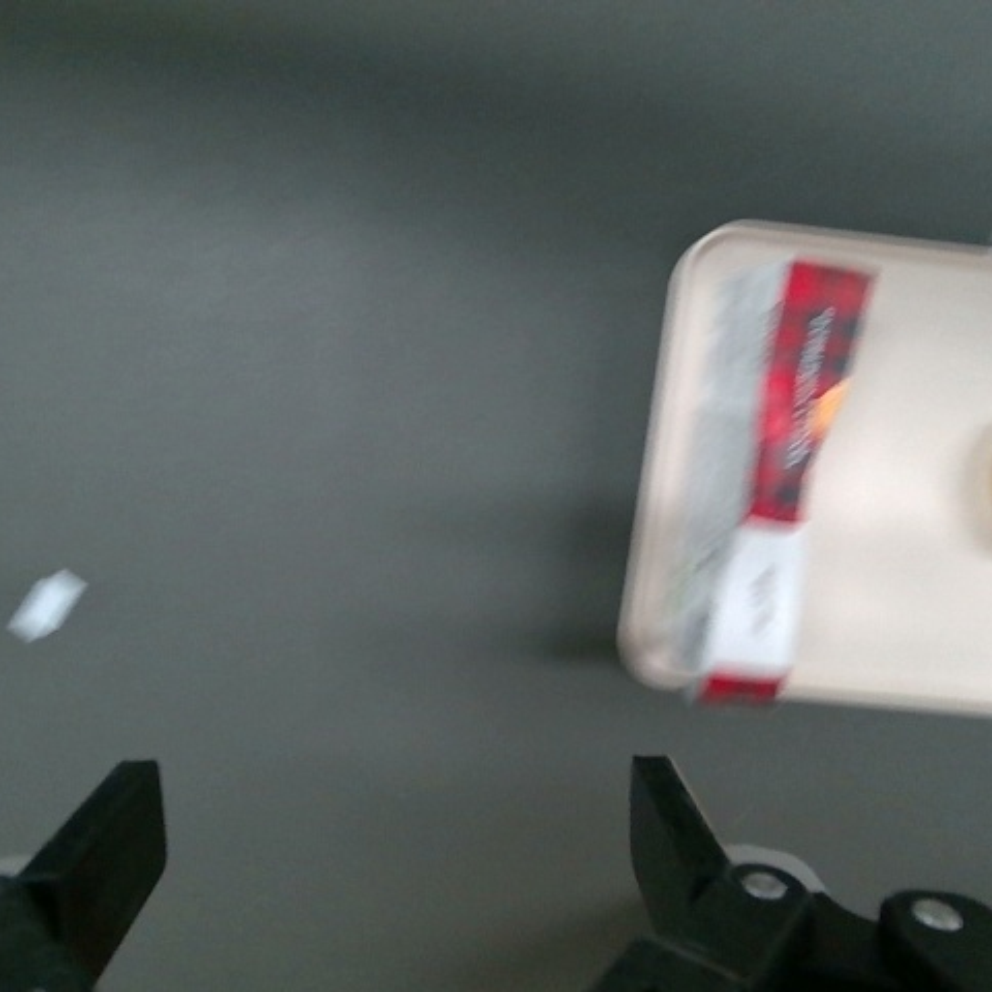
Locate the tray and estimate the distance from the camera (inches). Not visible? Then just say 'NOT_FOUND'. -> (908, 590), 19.1 in
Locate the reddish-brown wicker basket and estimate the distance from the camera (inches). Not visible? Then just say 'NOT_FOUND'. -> NOT_FOUND
